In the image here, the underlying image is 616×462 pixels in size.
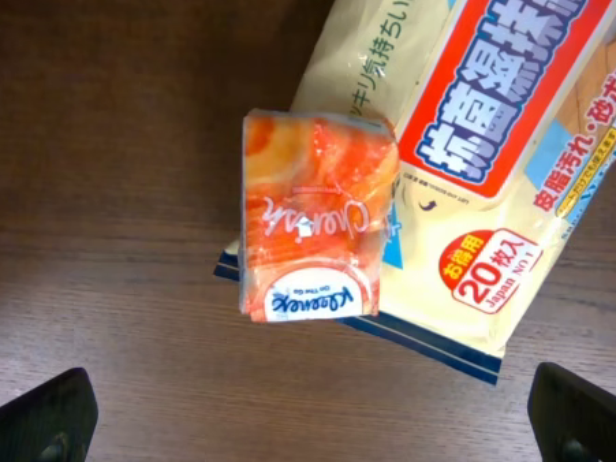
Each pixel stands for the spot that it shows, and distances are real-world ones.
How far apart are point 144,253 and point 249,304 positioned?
0.077 meters

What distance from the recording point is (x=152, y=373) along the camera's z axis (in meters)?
0.229

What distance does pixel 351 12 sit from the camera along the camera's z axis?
158 mm

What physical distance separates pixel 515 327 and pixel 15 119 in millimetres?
241

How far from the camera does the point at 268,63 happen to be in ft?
0.616

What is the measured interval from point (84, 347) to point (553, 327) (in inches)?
9.21

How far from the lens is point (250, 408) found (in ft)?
0.757

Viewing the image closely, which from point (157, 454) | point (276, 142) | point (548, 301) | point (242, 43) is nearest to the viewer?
point (276, 142)

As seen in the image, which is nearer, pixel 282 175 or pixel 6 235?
pixel 282 175

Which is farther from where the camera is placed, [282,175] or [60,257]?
[60,257]

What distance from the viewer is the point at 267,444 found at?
9.30 inches

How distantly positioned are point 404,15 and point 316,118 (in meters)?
0.048

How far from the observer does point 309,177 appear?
14.9 centimetres

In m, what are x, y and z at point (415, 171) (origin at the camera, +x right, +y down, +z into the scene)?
(0.042, -0.023, 0.172)

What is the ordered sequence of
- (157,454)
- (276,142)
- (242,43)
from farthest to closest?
1. (157,454)
2. (242,43)
3. (276,142)

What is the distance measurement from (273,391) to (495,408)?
0.113 meters

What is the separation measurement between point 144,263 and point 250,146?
0.101m

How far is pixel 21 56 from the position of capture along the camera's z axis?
7.59 inches

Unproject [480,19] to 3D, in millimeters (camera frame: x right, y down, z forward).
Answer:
(59, -72, 149)

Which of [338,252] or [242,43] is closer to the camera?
[338,252]

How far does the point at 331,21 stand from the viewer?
0.536 ft

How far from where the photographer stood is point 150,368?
22.8 centimetres

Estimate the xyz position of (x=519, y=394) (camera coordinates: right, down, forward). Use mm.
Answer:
(107, 82, 220)
